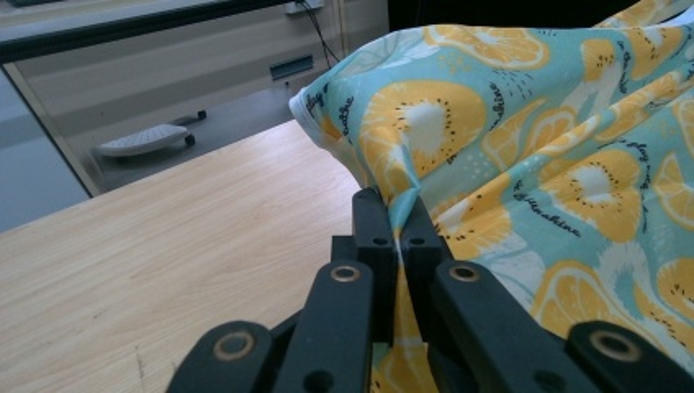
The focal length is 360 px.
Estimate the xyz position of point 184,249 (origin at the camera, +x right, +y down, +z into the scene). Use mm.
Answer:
(-161, 52, 350)

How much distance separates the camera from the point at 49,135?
111.2cm

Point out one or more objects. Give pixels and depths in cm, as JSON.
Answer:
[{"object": "fabric", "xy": [524, 148], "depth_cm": 16.1}]

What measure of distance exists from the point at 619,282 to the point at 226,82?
146.0 cm

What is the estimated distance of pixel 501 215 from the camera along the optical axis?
0.491ft

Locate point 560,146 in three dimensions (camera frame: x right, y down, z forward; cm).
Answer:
(10.0, -2.4, 16.5)

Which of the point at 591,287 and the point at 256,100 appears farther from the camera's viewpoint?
the point at 256,100

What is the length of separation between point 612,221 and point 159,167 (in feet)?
5.930

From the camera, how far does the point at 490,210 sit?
0.150m

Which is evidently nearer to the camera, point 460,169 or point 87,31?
point 460,169

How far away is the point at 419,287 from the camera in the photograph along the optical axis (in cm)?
8.0

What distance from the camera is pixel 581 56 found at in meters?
0.169

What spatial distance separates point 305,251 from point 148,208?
21.3 cm

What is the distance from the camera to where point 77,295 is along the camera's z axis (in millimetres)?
314

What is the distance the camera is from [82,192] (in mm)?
1220

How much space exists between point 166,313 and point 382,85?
0.873ft

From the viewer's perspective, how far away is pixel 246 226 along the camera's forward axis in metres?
0.368

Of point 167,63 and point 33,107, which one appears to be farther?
point 167,63
